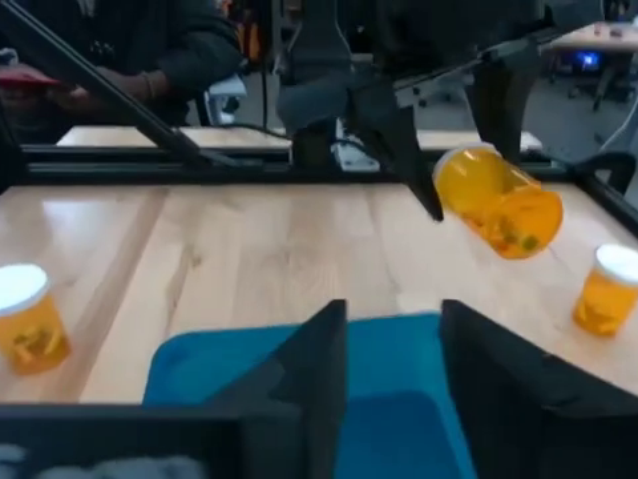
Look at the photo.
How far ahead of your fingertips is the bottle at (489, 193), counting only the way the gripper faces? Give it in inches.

about 4.5 in

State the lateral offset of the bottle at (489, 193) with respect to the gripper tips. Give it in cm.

5.9 cm right

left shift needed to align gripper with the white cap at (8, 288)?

yep

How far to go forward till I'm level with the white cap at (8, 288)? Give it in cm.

about 14.9 cm

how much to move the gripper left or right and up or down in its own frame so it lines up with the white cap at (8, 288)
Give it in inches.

9.1 in left, then 2.7 in down

